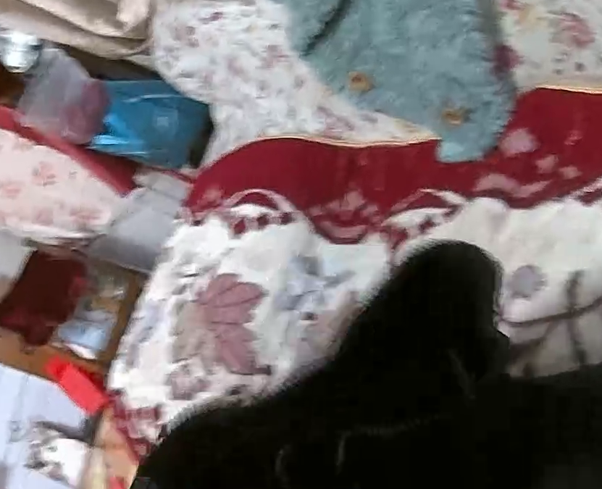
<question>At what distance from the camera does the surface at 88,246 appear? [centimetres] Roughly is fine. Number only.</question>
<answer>155</answer>
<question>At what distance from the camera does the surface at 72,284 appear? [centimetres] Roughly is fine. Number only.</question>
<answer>133</answer>
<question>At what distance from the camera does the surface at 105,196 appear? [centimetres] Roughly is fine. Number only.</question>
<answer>143</answer>
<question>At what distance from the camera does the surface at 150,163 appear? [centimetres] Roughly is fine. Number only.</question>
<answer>108</answer>
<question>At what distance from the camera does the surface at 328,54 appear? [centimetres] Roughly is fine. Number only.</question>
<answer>48</answer>
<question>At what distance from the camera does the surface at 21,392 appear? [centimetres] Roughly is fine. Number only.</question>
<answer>163</answer>
